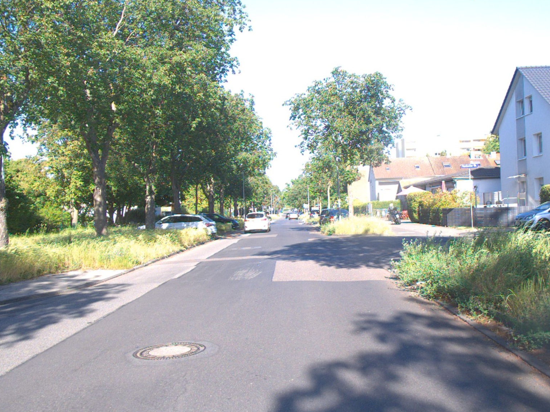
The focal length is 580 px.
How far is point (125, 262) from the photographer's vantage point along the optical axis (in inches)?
687

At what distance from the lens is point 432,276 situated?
33.4ft

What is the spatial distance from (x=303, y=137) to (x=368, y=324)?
93.0ft

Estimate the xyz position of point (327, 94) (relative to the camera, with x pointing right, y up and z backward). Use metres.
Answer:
(2.98, 6.08, -33.15)

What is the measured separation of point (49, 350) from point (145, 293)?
15.4ft

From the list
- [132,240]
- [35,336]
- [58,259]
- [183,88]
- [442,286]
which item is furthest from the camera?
[183,88]

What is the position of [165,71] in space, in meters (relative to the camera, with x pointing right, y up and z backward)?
(-4.15, 4.86, -22.36)

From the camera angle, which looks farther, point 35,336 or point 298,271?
point 298,271

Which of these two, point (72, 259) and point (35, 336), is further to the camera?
point (72, 259)

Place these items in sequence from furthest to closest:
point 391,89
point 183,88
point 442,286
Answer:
point 391,89, point 183,88, point 442,286

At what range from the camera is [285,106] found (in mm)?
35597

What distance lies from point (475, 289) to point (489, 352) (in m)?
2.35

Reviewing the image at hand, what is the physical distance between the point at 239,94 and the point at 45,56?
92.2 ft

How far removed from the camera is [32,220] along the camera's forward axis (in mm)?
38122

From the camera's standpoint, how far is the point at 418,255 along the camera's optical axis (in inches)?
485

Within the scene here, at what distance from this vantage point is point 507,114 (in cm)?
4243

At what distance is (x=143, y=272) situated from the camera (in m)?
16.3

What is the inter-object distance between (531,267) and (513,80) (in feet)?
119

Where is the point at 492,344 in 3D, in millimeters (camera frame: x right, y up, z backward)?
(2448, -1495, -6465)

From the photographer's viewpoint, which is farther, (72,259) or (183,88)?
(183,88)

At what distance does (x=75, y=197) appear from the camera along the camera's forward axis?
44686 mm

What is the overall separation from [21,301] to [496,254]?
349 inches

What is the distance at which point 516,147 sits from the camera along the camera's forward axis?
41.1 metres
